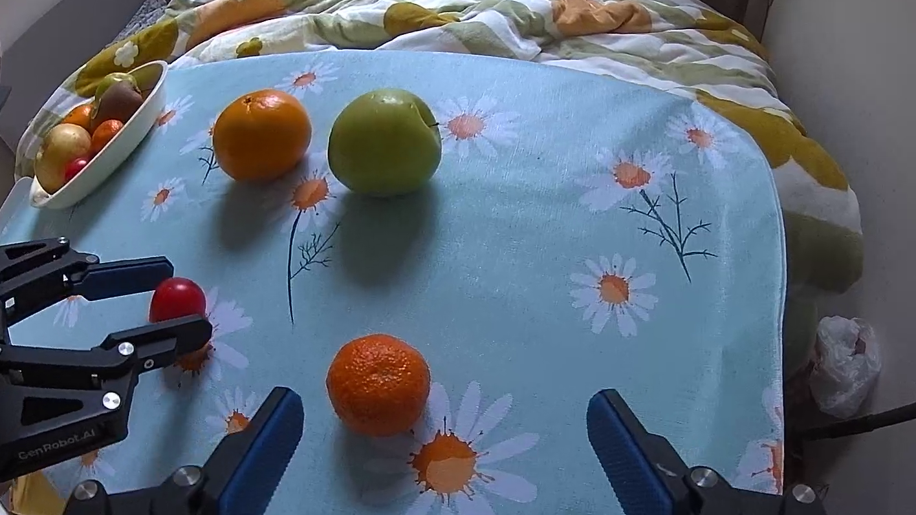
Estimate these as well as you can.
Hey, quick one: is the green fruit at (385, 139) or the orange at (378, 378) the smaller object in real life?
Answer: The orange
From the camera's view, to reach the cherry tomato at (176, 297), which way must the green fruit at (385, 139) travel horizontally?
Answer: Left
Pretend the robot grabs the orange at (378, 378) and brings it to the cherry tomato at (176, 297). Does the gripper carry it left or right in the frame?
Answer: Left
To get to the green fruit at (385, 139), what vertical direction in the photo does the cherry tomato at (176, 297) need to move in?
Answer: Up
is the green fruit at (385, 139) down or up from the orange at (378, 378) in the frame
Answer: Up
